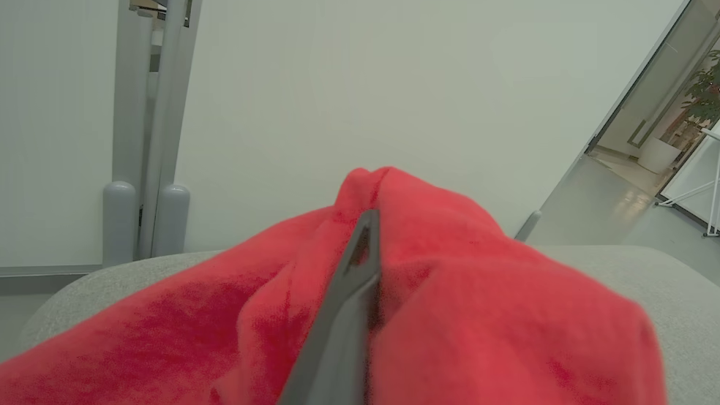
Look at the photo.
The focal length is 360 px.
### camera distance: the spot at 545,23 less than the spot at 366,53?
no

### The spot at 132,281 and the grey seat near 710,309: which one is nearer to the camera?
the spot at 132,281

### which of the spot at 556,16 and the spot at 295,1 does the camera see from farther away
the spot at 556,16

### How much distance separates the camera from the spot at 585,20, in centimeters?
about 63 cm

### Find the distance between the spot at 91,55 and the camera. Report lengths in centimeters.
about 39 cm

### how far is the spot at 91,55 from the spot at 585,20 in real life
Report lengths in centimeters.
about 77 cm

